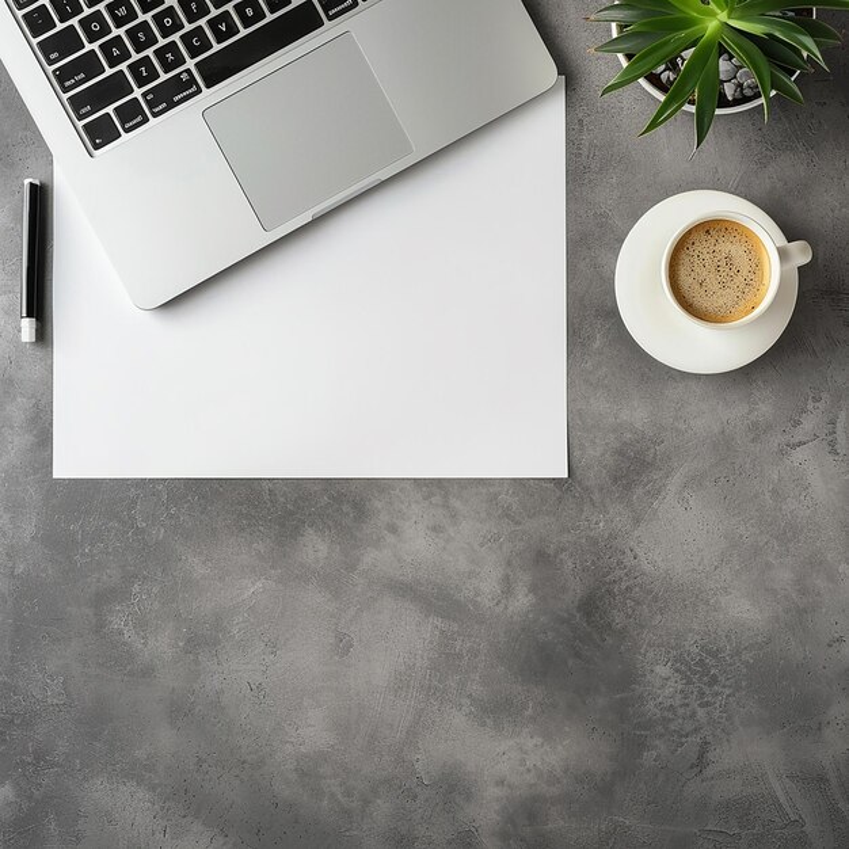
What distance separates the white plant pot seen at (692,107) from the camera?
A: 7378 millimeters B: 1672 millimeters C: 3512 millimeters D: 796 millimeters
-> D
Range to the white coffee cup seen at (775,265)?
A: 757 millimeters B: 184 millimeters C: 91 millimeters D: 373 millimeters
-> A
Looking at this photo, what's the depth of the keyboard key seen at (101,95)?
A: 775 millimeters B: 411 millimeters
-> A
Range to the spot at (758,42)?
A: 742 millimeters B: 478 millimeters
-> A
